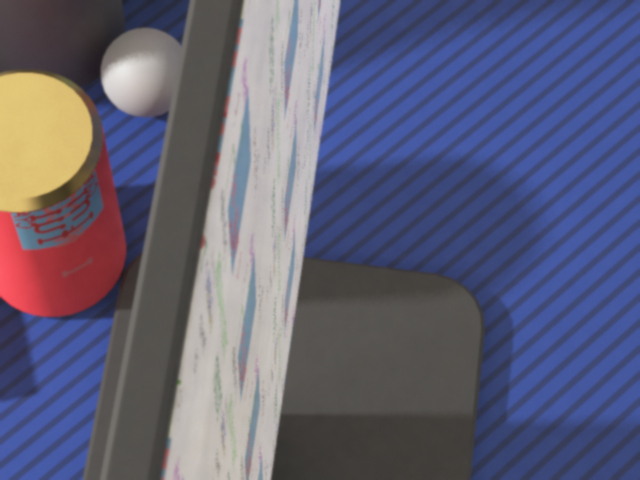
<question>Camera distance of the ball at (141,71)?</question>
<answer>81.3 cm</answer>
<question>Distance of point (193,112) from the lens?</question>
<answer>27.9 cm</answer>
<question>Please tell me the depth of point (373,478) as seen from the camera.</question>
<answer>76.5 cm</answer>
